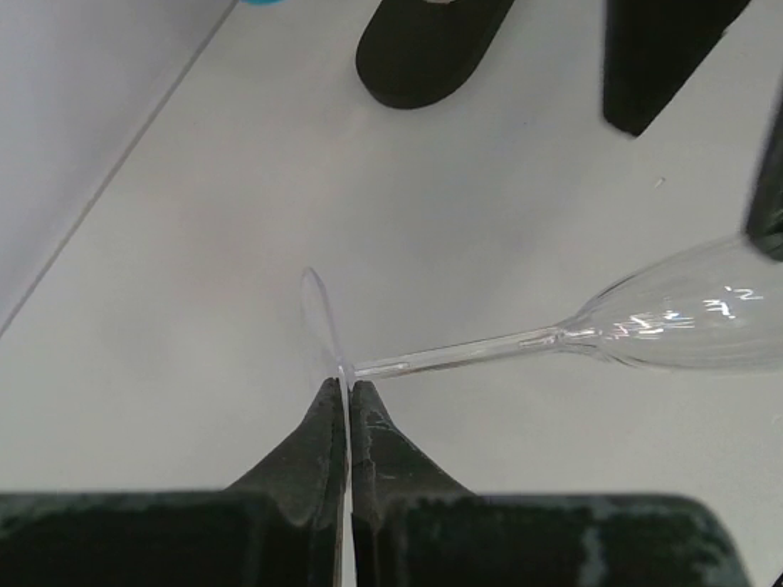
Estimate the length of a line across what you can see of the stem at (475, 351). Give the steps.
Actual span ≈ 15.8 cm
Edge pixels: (355, 371), (563, 337)
Span in the image = √((563 - 355)² + (371 - 337)²) = 211 px
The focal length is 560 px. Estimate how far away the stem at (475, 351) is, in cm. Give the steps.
Depth = focal length · actual span / span in the image = 560 · 15.8 / 211 = 41.9 cm
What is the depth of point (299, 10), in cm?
60.1
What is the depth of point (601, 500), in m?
0.03
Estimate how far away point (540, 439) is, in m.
0.37
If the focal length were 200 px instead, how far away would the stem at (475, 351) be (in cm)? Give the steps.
Depth = focal length · actual span / span in the image = 200 · 15.8 / 211 = 15.0 cm
